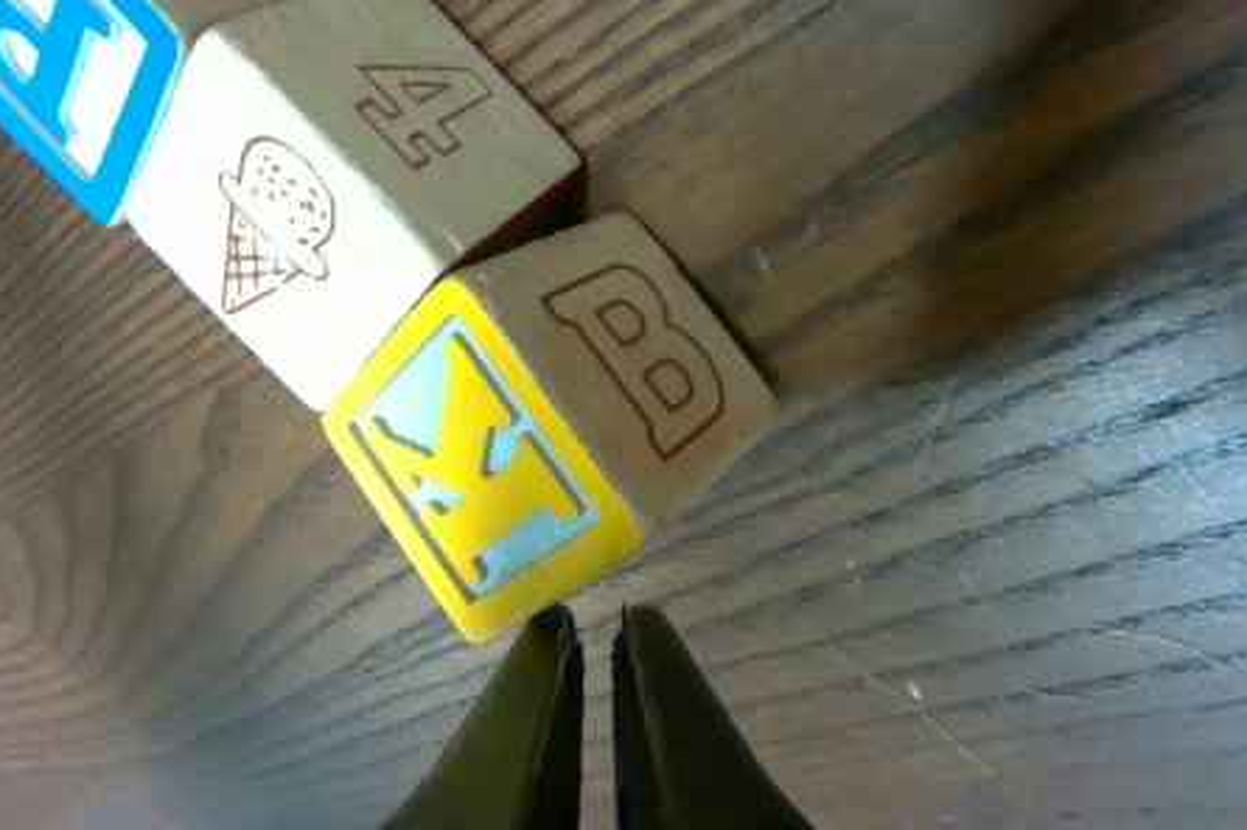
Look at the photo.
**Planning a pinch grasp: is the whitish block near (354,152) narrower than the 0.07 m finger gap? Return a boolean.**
true

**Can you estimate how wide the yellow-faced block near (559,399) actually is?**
4.4 cm

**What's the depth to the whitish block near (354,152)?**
8.8 cm

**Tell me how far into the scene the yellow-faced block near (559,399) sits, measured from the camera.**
8.6 cm

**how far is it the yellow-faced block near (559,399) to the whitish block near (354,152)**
3.1 cm

